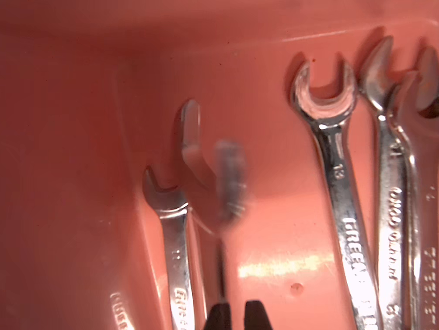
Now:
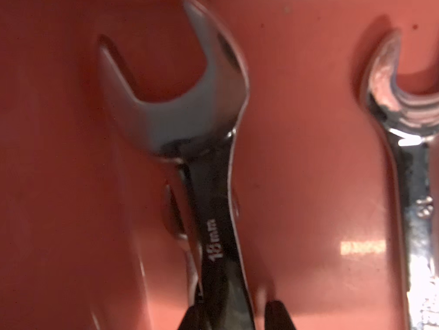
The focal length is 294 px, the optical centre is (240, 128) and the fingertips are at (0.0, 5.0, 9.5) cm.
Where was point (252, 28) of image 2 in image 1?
[214, 66]
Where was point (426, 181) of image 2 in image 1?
[338, 154]
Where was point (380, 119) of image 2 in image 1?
[305, 117]
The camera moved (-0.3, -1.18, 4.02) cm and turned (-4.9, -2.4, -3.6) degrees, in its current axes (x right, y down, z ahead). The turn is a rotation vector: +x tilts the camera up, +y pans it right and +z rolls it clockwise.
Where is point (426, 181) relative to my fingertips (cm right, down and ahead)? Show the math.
Match in image 1: (338, 154)
Lens distortion: small
Corrected for the turn = (338, 154) rotated by (4.9, 2.4, 3.6) degrees = (350, 136)
Parallax in x = 350 − 426 = -76 px
Pixels from centre = 350 − 240 = 110 px
Depth = (focal length × move right − pixels from centre × move ahead) ÷ parallax = (294 × (-0.3) − 110 × 4.02) ÷ (-76) = (-88.2 − 442.2) ÷ (-76) = -530.4 ÷ (-76) = 7.0 cm
Right of the camera = (x − centre x) × depth ÷ focal length = (426 − 240) × 7.0 ÷ 294 = 4.4 cm
Down from the camera = (y − centre y) × depth ÷ focal length = (181 − 128) × 7.0 ÷ 294 = 1.3 cm
Offset = (right, down, depth) − fingertips = (4.4, 1.3, 7.0) − (0.0, 5.0, 9.5) = (4.4, -3.7, -2.5) cm
Between the fingers? no
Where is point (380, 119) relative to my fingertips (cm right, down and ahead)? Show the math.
Match in image 1: (305, 117)
Lens distortion: small
Corrected for the turn = (305, 117) rotated by (4.9, 2.4, 3.6) degrees = (320, 96)
Parallax in x = 320 − 380 = -60 px
Pixels from centre = 320 − 240 = 80 px
Depth = (focal length × move right − pixels from centre × move ahead) ÷ parallax = (294 × (-0.3) − 80 × 4.02) ÷ (-60) = (-88.2 − 321.6) ÷ (-60) = -409.8 ÷ (-60) = 6.8 cm
Right of the camera = (x − centre x) × depth ÷ focal length = (380 − 240) × 6.8 ÷ 294 = 3.2 cm
Down from the camera = (y − centre y) × depth ÷ focal length = (119 − 128) × 6.8 ÷ 294 = -0.2 cm
Offset = (right, down, depth) − fingertips = (3.2, -0.2, 6.8) − (0.0, 5.0, 9.5) = (3.2, -5.2, -2.7) cm
Between the fingers? no
